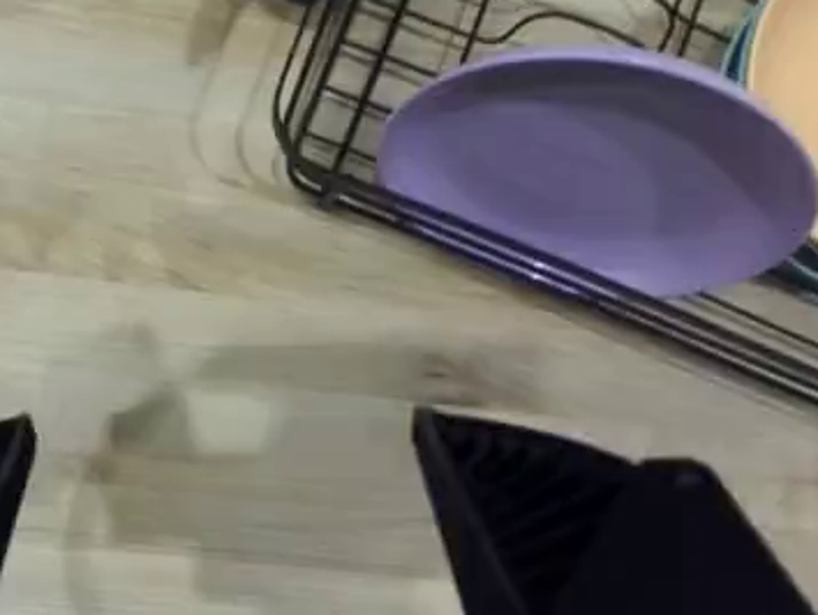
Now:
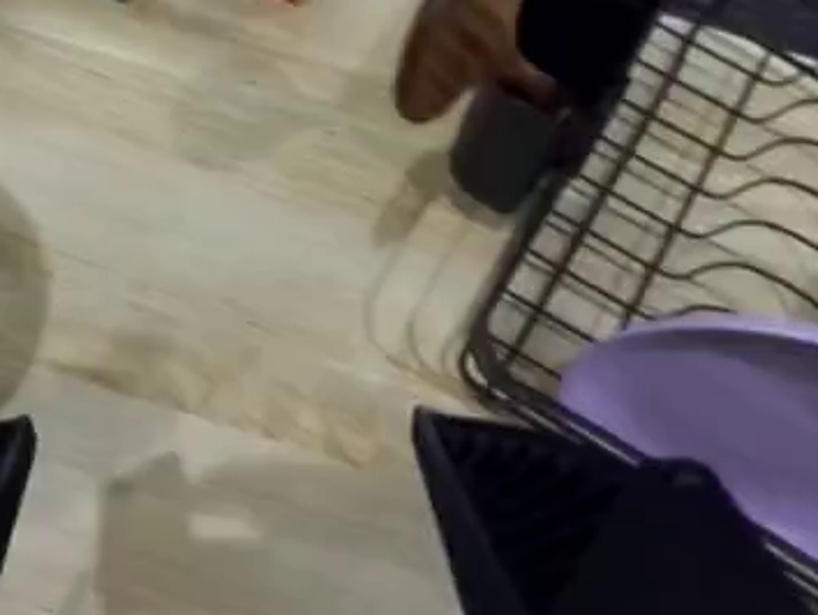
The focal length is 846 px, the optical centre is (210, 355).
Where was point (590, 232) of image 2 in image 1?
[407, 12]
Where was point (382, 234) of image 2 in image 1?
[194, 52]
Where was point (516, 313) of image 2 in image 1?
[342, 109]
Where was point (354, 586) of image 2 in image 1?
[221, 407]
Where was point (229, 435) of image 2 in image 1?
[73, 285]
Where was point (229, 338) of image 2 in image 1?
[56, 188]
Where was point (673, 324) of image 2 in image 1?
[449, 75]
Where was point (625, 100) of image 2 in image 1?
out of view
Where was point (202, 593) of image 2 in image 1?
[73, 441]
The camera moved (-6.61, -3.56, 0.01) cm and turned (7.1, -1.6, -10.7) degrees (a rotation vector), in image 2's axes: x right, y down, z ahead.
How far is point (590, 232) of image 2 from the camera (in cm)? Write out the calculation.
Same point in image 1: (407, 12)
Lens distortion: small
Without the rotation = (407, 12) rotated by (-7.1, 1.6, 10.7) degrees = (473, 169)
Disparity in x = 473 - 590 = -117 px
Pixels from centre = 473 - 210 = 263 px
Depth = (focal length · move right - pixels from centre · move ahead) / disparity = (846 · (-6.61) - 263 · 0.01) / (-117) = (-5592.06 - 2.63) / (-117) = -5594.69 / (-117) = 47.8 cm
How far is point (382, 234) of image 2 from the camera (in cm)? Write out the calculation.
Same point in image 1: (194, 52)
Lens distortion: small
Without the rotation = (194, 52) rotated by (-7.1, 1.6, 10.7) degrees = (263, 169)
Disparity in x = 263 - 382 = -119 px
Pixels from centre = 263 - 210 = 53 px
Depth = (focal length · move right - pixels from centre · move ahead) / disparity = (846 · (-6.61) - 53 · 0.01) / (-119) = (-5592.06 - 0.53) / (-119) = -5592.59 / (-119) = 47.0 cm
